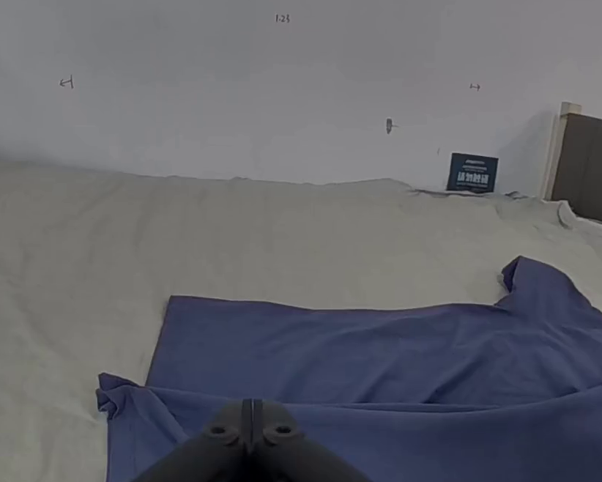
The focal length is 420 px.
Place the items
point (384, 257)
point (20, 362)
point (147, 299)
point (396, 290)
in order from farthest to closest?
1. point (384, 257)
2. point (396, 290)
3. point (147, 299)
4. point (20, 362)

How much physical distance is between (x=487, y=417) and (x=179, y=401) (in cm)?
29.6

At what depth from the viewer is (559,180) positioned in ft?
3.83

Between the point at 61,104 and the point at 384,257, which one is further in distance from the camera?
the point at 61,104

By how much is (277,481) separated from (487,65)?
4.490ft

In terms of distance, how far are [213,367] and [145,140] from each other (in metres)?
0.94

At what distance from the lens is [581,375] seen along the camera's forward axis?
42.0cm

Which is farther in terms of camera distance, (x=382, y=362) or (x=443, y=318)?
(x=443, y=318)

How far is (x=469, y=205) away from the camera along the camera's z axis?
3.517 ft

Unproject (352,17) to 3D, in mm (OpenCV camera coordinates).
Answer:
(162, -637, 1076)

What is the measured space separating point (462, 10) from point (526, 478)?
1236 millimetres

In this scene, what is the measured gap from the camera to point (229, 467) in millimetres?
80

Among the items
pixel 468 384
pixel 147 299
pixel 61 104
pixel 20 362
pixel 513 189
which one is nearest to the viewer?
pixel 20 362

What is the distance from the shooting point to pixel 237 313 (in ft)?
1.61

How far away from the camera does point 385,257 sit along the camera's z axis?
2.324 feet

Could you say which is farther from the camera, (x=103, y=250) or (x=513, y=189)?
(x=513, y=189)

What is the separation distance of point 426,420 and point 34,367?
385 millimetres

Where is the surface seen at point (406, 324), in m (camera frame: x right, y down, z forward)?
(0.131, 0.103, 0.498)

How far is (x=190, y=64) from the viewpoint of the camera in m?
1.09

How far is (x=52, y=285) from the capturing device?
48.6 cm

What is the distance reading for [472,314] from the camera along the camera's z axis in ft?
1.72

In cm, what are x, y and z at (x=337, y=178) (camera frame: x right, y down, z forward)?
(11.2, -18.9, 124.8)

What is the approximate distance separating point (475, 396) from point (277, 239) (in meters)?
0.43
